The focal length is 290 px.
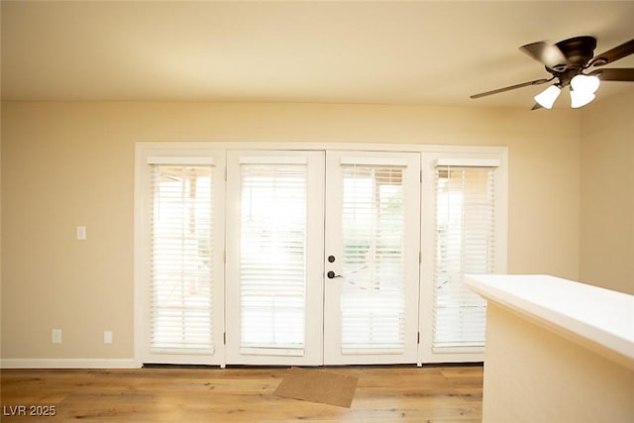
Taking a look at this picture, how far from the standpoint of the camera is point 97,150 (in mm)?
2723

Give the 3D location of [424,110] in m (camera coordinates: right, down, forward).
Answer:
(1.01, -0.95, 2.75)

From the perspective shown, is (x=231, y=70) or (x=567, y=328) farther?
(x=231, y=70)

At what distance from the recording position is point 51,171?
271cm

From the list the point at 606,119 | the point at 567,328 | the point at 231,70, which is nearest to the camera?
the point at 567,328

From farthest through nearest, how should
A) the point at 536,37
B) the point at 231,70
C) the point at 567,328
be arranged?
the point at 231,70
the point at 536,37
the point at 567,328

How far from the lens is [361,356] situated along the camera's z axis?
8.87ft

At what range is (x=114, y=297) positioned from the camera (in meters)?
2.70

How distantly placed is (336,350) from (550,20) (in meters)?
2.76

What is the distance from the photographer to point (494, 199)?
9.03ft

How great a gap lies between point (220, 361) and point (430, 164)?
8.75ft

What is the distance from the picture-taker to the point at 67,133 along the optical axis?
2723 mm

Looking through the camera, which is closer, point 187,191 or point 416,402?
point 416,402

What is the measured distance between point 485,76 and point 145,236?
313 centimetres

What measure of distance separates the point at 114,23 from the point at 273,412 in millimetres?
2651

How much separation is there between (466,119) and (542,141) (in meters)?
0.77

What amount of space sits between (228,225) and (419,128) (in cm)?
201

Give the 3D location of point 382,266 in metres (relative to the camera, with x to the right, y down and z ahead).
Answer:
(0.61, 0.51, 2.71)

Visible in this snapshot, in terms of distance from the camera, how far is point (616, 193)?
244 cm

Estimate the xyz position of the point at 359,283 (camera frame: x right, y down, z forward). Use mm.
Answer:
(389, 667, 2695)

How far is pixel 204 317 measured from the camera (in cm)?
269

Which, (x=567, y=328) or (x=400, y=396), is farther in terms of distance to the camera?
(x=400, y=396)

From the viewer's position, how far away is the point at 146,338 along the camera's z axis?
270 centimetres
